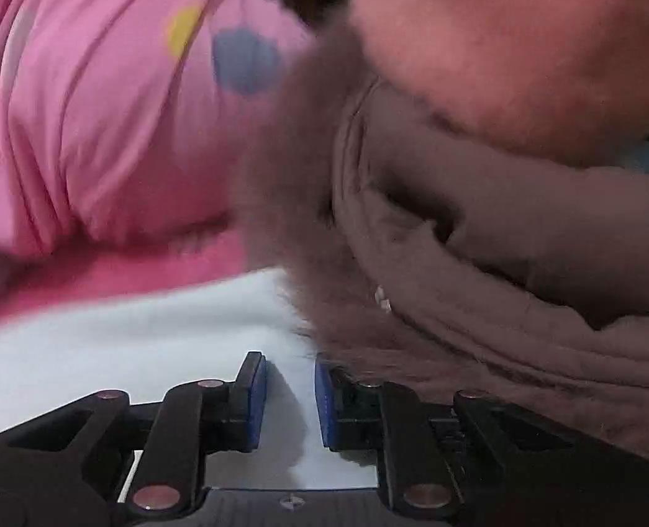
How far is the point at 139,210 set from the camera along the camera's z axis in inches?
10.46

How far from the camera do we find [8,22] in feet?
0.709

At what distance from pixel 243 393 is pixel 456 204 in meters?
0.076

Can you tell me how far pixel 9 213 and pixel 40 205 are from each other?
0.081 ft

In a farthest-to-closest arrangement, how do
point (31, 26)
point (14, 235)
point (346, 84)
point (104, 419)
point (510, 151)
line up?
1. point (14, 235)
2. point (31, 26)
3. point (346, 84)
4. point (510, 151)
5. point (104, 419)

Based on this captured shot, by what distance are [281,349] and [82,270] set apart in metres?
0.243

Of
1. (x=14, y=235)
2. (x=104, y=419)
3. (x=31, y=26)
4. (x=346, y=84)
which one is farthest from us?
(x=14, y=235)

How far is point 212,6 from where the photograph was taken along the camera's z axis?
25.2 cm

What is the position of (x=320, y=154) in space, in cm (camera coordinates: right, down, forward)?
(-0.1, -4.0, 16.7)

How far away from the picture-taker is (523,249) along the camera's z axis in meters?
0.113

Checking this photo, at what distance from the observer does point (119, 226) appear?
274mm

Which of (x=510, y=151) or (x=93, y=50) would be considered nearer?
(x=510, y=151)

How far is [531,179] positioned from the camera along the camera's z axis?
0.113 meters

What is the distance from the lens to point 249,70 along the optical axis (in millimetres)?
254

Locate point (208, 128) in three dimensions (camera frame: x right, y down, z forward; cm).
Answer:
(-6.5, -7.6, 24.9)

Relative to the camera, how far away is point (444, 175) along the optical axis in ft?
0.421

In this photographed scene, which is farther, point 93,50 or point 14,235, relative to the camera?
point 14,235

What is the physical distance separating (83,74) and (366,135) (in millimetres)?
179

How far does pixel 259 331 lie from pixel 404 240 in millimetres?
51

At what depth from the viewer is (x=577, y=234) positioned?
10.3 centimetres

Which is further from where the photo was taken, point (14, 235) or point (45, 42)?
point (14, 235)

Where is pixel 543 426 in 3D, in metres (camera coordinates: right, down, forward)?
(0.040, 0.030, 0.074)

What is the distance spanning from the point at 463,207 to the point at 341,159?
0.051 m
